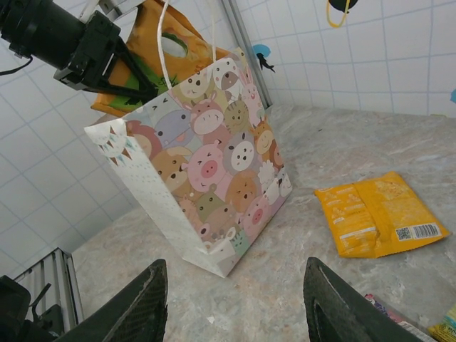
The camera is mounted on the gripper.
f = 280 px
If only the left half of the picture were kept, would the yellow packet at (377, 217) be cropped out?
yes

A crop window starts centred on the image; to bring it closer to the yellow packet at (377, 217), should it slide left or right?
right

